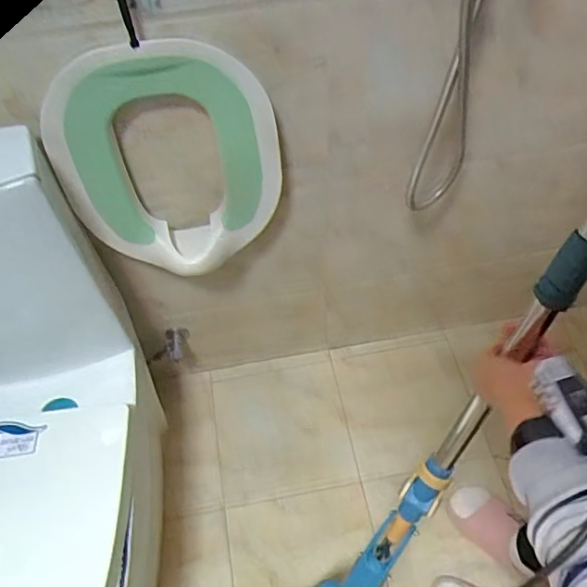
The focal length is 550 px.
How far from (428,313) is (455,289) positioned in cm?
9.4

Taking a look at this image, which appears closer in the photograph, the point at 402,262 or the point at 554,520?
the point at 554,520

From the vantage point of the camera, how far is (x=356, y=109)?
76.8 cm

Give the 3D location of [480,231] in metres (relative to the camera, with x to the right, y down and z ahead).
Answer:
(0.371, -0.124, 1.084)

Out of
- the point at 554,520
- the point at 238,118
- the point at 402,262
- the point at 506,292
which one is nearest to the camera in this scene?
the point at 554,520

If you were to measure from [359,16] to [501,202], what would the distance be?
0.513 meters

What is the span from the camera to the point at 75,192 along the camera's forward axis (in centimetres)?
76.3

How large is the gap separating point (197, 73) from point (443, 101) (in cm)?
30.7

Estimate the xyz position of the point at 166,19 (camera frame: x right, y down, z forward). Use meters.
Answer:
(-0.143, -0.307, 0.613)

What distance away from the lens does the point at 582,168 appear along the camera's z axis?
0.983m

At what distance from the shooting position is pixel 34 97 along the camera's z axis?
0.685 m

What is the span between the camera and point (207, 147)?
0.787 meters

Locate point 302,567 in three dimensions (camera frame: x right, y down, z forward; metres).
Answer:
(0.018, 0.558, 1.113)

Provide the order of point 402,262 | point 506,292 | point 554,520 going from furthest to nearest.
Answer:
point 506,292 → point 402,262 → point 554,520

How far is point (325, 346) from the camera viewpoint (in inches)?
52.73

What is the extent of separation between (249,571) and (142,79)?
94.3 cm

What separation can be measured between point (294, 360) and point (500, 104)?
29.58 inches

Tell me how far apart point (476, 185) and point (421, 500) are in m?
0.564

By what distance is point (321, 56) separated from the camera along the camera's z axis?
68.7cm

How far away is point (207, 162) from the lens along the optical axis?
32.09 inches

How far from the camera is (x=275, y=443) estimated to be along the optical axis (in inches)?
48.77

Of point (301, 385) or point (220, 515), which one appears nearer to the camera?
point (220, 515)

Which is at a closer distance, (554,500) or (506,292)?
(554,500)
